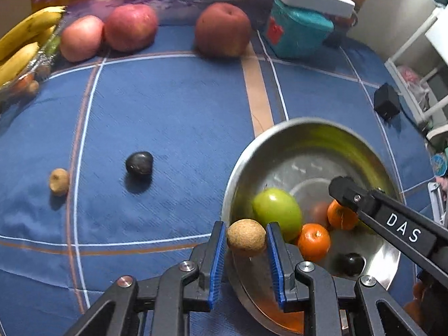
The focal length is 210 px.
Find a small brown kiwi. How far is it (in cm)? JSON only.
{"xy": [246, 236], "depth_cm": 12.0}
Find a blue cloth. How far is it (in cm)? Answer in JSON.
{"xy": [173, 111], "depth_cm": 20.7}
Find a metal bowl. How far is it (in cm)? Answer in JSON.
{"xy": [307, 125], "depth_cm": 20.9}
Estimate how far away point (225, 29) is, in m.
0.20
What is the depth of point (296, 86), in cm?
26.7
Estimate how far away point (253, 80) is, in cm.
24.9
